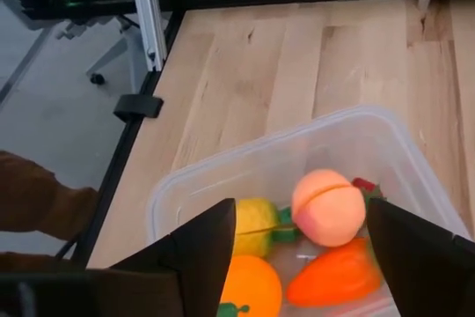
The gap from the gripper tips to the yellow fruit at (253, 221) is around 10.9 centimeters.
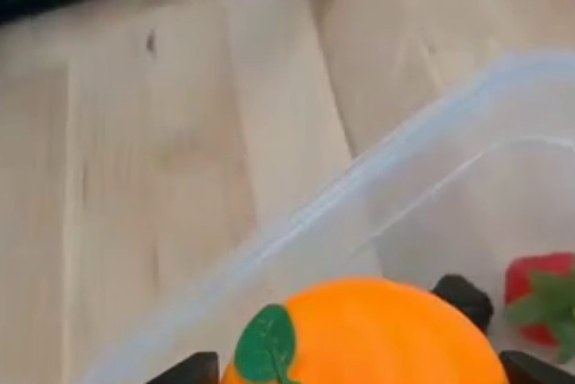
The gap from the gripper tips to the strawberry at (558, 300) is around 10.3 centimeters.
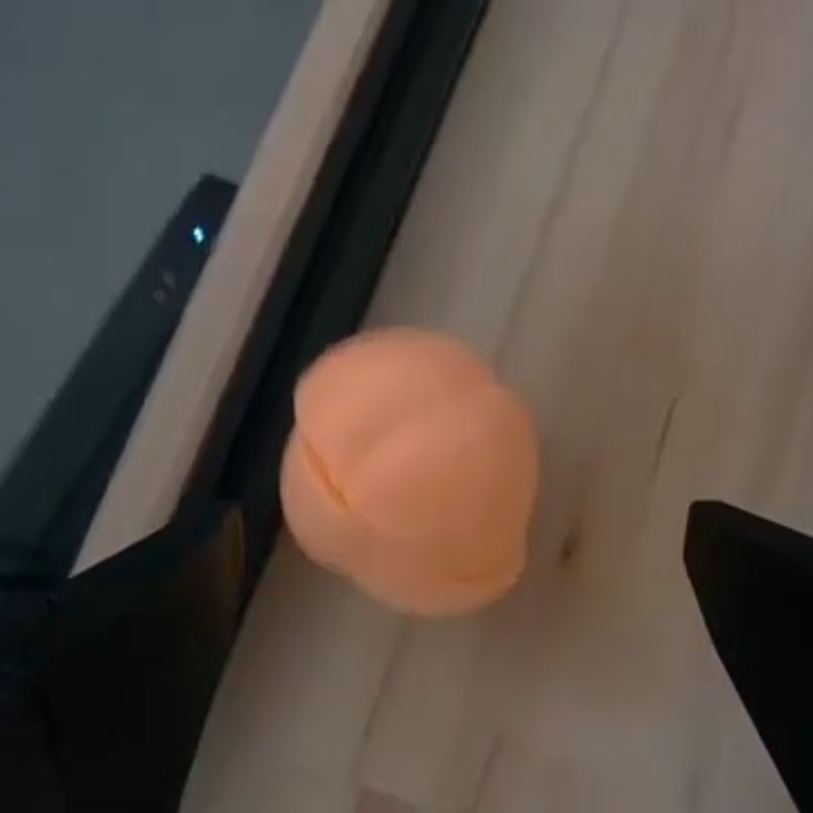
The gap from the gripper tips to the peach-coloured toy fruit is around 2.3 centimeters.
